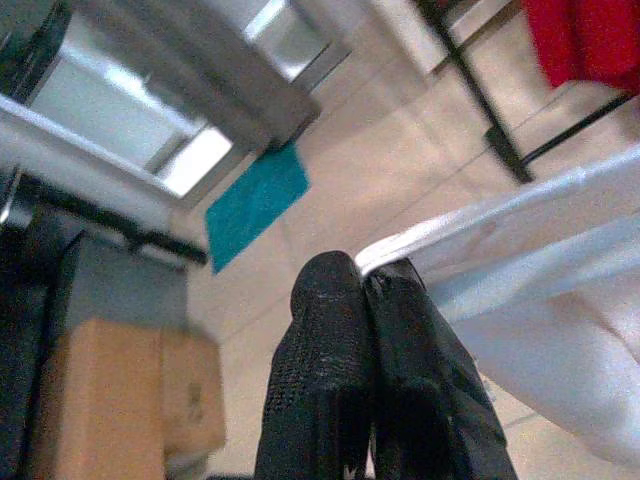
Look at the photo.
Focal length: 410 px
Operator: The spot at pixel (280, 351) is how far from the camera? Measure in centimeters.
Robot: Around 6.7 centimeters.
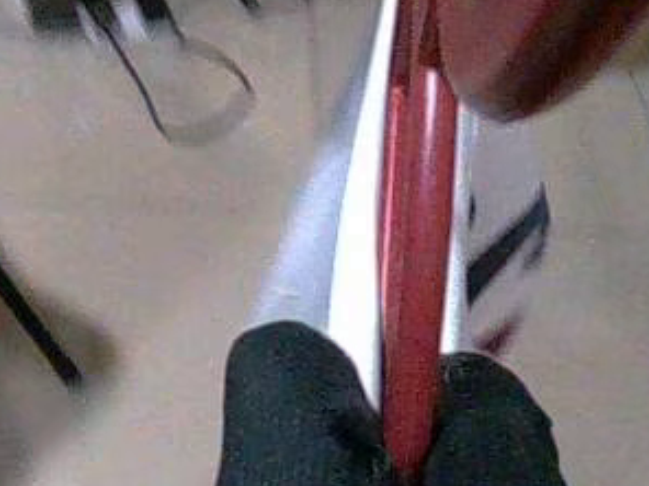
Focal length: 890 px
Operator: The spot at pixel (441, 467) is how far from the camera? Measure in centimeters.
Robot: Around 7.3 centimeters.
